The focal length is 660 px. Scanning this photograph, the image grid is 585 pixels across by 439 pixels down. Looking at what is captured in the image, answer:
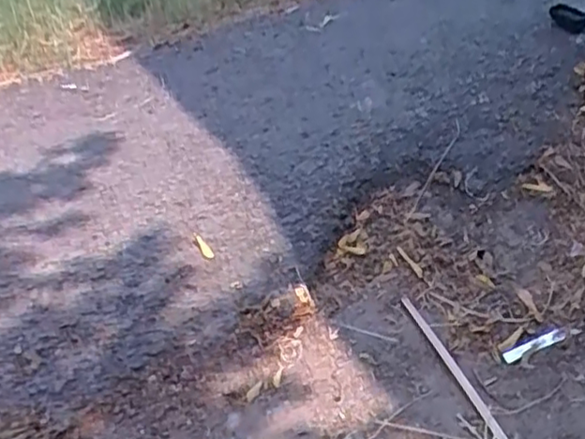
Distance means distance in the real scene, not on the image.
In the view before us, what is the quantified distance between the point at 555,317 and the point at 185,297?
67.7 cm

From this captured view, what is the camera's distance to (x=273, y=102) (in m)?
1.717

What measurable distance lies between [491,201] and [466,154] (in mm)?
141

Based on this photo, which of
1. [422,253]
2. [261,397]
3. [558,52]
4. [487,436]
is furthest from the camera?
[558,52]

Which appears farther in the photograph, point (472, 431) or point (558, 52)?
point (558, 52)

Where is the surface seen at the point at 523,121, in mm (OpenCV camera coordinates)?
(549, -233, 1531)

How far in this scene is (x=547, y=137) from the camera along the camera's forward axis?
149.2 cm

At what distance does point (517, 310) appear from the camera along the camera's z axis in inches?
45.95

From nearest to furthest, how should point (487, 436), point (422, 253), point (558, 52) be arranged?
point (487, 436) < point (422, 253) < point (558, 52)

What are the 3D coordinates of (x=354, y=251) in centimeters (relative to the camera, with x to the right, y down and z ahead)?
(12.7, 6.6, 132.5)

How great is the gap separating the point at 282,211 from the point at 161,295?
29.8 cm

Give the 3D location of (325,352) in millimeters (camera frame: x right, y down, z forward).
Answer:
(59, 234, 1148)

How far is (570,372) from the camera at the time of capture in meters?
1.052

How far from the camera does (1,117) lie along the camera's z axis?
210.3cm

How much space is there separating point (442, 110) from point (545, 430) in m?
0.846

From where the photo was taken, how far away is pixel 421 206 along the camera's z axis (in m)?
1.405

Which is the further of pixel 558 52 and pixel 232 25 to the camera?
pixel 232 25

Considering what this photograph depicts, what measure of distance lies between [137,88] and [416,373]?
130.0 cm

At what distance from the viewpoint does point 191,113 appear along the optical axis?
1.754m

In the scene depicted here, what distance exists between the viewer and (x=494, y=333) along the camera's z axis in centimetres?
113.8

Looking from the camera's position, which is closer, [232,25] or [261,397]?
[261,397]

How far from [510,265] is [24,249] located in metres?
0.992

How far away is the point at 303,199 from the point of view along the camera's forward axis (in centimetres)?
137.6
